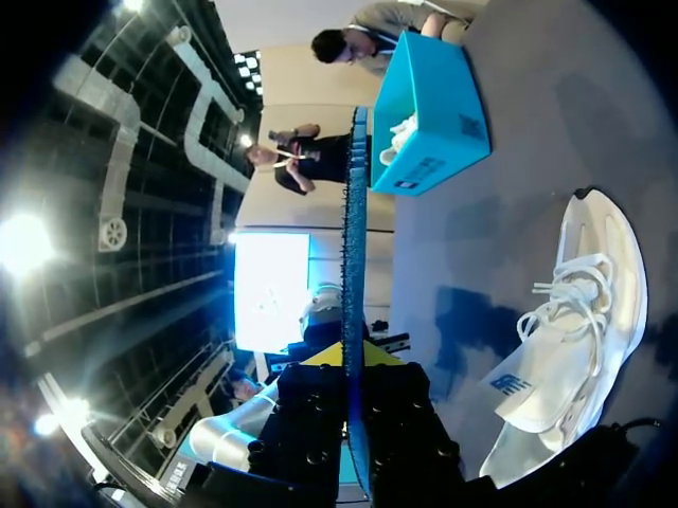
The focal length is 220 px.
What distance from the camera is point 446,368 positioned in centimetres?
42.0

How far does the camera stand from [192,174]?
3.489 m

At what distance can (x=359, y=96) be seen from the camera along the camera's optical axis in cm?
197.4

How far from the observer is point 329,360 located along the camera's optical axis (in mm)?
89

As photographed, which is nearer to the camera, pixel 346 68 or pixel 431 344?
pixel 431 344

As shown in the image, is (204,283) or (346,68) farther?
(204,283)

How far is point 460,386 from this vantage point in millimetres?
353

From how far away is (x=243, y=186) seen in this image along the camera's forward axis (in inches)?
213.40

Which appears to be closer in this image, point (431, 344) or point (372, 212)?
point (431, 344)

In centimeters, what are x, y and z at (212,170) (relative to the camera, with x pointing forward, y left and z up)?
(407.8, 326.1, 206.0)

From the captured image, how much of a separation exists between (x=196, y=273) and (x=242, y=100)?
4.507m

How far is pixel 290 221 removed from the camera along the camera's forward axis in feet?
6.082

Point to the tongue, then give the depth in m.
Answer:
[516,387], 0.085 m

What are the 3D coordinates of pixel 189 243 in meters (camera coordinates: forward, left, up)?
(3.783, 3.502, 0.349)

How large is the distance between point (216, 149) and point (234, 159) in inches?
29.70

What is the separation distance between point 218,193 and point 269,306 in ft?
13.958

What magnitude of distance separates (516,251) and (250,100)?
653.5 cm

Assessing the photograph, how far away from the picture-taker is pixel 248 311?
5.684ft
